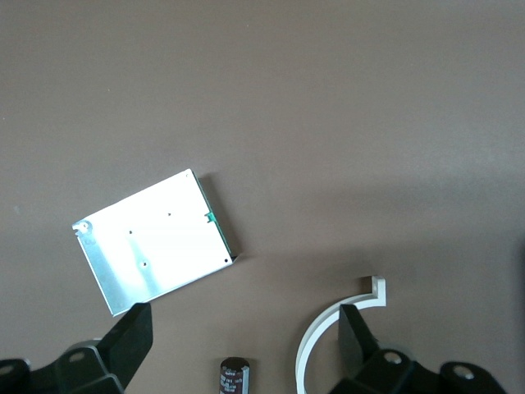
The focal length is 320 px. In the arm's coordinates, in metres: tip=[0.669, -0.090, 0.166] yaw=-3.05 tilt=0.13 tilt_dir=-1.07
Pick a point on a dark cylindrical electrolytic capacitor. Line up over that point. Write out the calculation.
Dark cylindrical electrolytic capacitor: pixel (234, 367)
Going straight down, the gripper lands at: (264, 264)
Offset right in the image ≈ -0.031 m
Offset up in the image ≈ -0.100 m
Image right, in the arm's axes = (cos(yaw), sin(yaw)) = (cos(-3.05), sin(-3.05)) = (-0.996, -0.091)
Image up, in the arm's axes = (-sin(yaw), cos(yaw)) = (0.091, -0.996)
Move = offset right * image right + offset up * image up = -0.031 * (-0.996, -0.091) + (-0.100) * (0.091, -0.996) = (0.022, 0.102) m
Goal = tip + move = (0.669, -0.090) + (0.022, 0.102) = (0.691, 0.012) m
Distance to move = sqrt(0.022^2 + 0.102^2) = 0.104 m
Already lined up (within 0.02 m)? 0.104 >= 0.02, so no
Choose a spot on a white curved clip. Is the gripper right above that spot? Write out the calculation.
White curved clip: pixel (376, 299)
Going straight down, the gripper lands at: (264, 264)
Offset right in the image ≈ 0.108 m
Offset up in the image ≈ -0.030 m
Image right, in the arm's axes = (cos(yaw), sin(yaw)) = (cos(-3.05), sin(-3.05)) = (-0.996, -0.091)
Image up, in the arm's axes = (-sin(yaw), cos(yaw)) = (0.091, -0.996)
Move = offset right * image right + offset up * image up = 0.108 * (-0.996, -0.091) + (-0.030) * (0.091, -0.996) = (-0.110, 0.020) m
Goal = tip + move = (0.669, -0.090) + (-0.110, 0.020) = (0.559, -0.070) m
Distance to move = sqrt((-0.110)^2 + 0.020^2) = 0.112 m
Lined up (within 0.02 m)? 0.112 >= 0.02, so no
